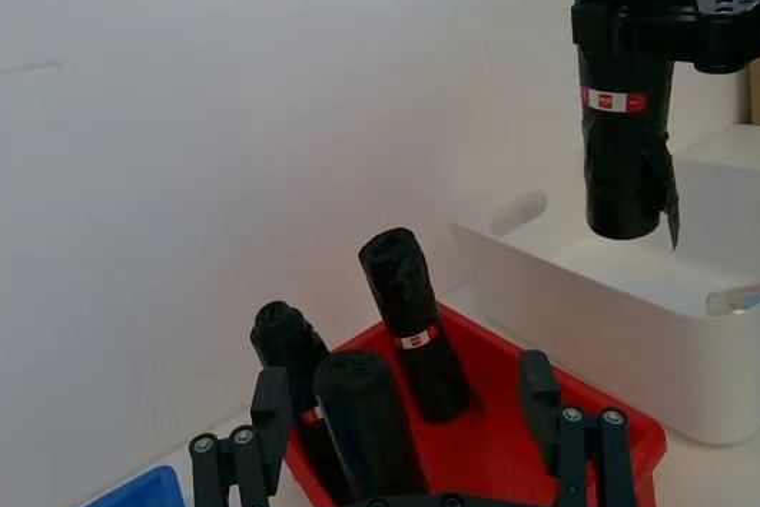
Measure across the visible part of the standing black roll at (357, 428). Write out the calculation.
Physical size ≈ 4.0 cm
Endpoints: (330, 438), (405, 413)
Size in the image = √((405 - 330)² + (438 - 413)²) = 79 px
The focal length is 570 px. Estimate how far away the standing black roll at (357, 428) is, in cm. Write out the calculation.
Distance from the camera = focal length · physical size / size in the image = 570 · 4.0 / 79 = 28.9 cm
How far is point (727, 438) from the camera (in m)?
0.351
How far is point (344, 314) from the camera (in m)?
0.574
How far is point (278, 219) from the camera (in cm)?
52.0
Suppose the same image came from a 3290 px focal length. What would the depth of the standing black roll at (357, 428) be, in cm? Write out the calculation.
Distance from the camera = focal length · physical size / size in the image = 3290 · 4.0 / 79 = 166.6 cm
